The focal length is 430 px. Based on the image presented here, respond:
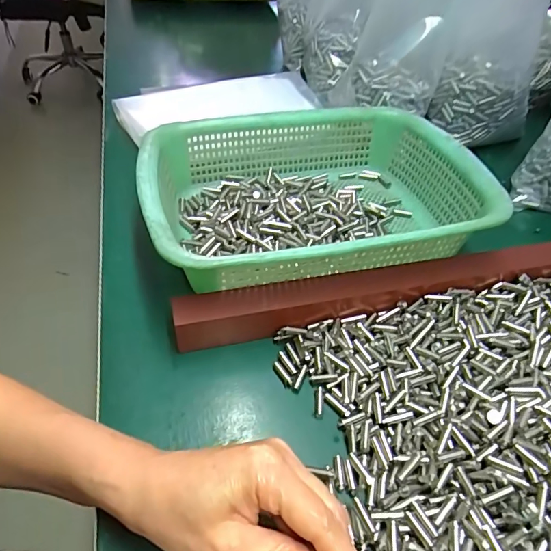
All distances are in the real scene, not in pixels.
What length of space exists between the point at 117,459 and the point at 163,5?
971 millimetres

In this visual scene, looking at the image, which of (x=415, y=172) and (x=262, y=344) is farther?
(x=415, y=172)

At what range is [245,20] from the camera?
96.6 cm

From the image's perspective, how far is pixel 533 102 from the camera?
0.667 metres

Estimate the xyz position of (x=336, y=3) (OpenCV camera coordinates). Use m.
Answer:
(0.088, -0.390, 0.611)

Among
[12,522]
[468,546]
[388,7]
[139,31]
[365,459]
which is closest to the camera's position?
[468,546]

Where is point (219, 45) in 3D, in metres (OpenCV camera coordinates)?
(-0.128, -0.529, 0.979)

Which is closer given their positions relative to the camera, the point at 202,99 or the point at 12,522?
the point at 12,522

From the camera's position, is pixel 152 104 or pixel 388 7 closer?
pixel 388 7

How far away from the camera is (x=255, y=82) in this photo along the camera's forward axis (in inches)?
24.68

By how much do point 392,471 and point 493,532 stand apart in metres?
0.060

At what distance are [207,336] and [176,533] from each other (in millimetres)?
142

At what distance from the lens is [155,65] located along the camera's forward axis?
984 millimetres

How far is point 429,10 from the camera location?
0.495 metres

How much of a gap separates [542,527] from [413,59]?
1.672 ft

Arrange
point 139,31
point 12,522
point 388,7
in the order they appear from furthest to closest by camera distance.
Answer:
point 139,31 → point 388,7 → point 12,522

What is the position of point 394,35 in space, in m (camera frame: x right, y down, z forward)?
(0.142, -0.287, 0.509)

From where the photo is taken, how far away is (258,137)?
458 millimetres

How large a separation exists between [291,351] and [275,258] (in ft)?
0.266

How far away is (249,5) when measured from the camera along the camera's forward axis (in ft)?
3.122

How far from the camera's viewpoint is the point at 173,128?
425 millimetres

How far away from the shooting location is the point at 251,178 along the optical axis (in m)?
0.480

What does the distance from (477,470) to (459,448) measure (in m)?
0.017
